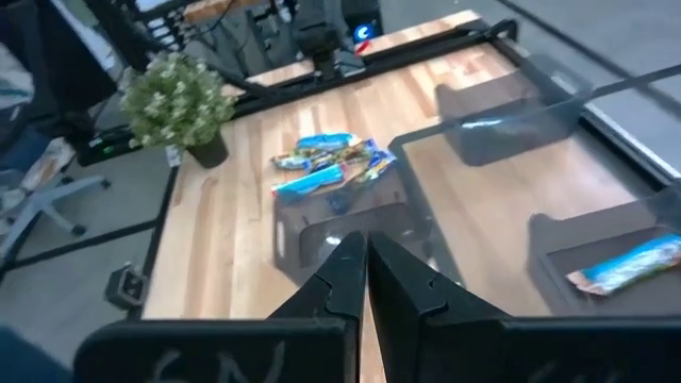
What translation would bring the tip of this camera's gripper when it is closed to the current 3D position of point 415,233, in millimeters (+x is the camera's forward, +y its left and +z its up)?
(374, -97, -44)

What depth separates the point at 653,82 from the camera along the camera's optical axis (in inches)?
67.63

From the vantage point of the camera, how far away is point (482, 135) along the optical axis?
19.56 inches

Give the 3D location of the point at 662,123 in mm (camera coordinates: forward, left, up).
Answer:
(1531, -1446, 286)

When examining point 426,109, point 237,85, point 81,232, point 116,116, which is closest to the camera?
point 426,109

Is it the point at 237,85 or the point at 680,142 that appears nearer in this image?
the point at 237,85

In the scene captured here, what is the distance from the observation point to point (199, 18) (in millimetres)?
1556

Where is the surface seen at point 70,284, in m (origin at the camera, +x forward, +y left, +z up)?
(1.723, 1.342, -0.484)

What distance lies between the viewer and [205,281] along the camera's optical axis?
1.695 feet

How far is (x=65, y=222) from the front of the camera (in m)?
1.977

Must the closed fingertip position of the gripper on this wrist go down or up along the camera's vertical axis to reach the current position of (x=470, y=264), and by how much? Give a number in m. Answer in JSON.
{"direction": "down", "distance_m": 0.077}

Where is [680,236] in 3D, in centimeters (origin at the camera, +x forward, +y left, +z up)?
(37.2, -37.0, -5.3)

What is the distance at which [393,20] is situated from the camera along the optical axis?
2934mm

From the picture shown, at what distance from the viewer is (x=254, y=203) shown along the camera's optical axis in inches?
23.79

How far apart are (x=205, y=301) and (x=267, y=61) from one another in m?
2.525

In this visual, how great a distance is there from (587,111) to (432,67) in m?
0.323

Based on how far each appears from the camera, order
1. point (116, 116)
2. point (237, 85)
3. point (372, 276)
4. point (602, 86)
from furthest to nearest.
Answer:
1. point (116, 116)
2. point (602, 86)
3. point (237, 85)
4. point (372, 276)

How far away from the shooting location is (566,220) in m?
0.384

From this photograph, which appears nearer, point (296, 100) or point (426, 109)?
point (426, 109)

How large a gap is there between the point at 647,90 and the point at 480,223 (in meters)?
1.876

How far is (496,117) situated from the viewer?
0.599m

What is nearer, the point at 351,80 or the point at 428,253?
the point at 428,253

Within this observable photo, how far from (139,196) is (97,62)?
167.7 centimetres

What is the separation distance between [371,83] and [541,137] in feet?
1.241

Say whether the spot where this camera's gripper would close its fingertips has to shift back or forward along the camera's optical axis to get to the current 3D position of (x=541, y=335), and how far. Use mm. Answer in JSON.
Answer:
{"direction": "back", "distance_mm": 74}

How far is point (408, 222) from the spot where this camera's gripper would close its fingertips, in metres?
0.401

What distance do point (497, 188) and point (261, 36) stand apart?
2618 mm
